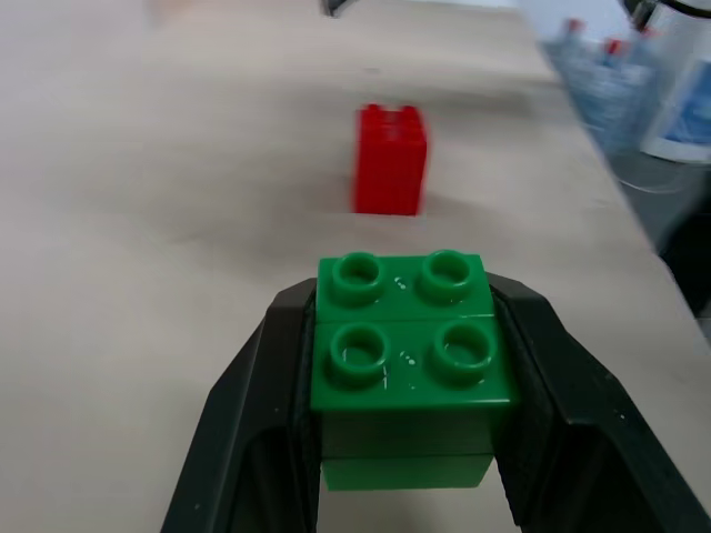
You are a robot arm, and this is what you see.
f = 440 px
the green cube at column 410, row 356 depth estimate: 7.0 cm
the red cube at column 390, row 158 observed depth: 18.9 cm
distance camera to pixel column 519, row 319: 7.2 cm
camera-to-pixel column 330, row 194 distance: 21.7 cm
